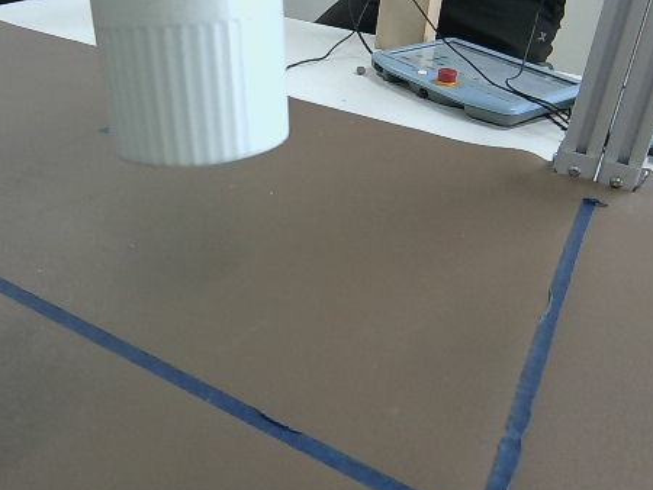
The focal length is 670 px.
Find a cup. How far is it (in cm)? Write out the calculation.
Pixel: (208, 0)
Opposite edges: (99, 42), (284, 22)
Size in pixels = √((284 − 99)² + (42 − 22)²) = 186 px
Actual size ≈ 7.6 cm
Distance = focal length × actual size / size in pixels = 670 × 7.6 / 186 = 27.4 cm
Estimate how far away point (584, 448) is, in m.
0.318
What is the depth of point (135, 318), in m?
0.386
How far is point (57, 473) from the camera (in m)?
0.289
